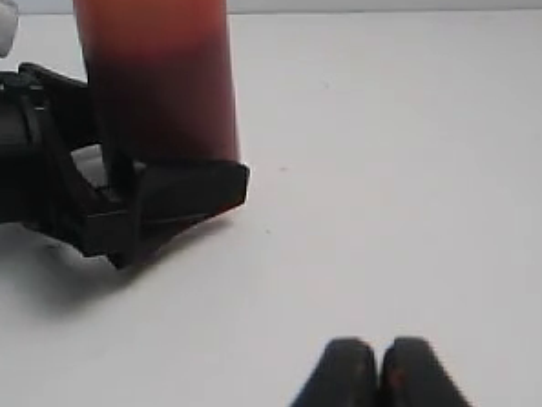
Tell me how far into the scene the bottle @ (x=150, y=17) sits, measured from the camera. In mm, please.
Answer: Approx. 436 millimetres
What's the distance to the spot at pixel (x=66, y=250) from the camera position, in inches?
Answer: Approx. 18.1 inches
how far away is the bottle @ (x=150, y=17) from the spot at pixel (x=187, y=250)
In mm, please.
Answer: Approx. 114 millimetres
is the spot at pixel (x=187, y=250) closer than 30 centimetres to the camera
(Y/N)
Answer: N
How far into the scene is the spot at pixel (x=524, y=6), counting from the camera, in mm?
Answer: Approx. 687 millimetres
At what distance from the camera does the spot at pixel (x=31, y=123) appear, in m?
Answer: Approx. 0.391 metres
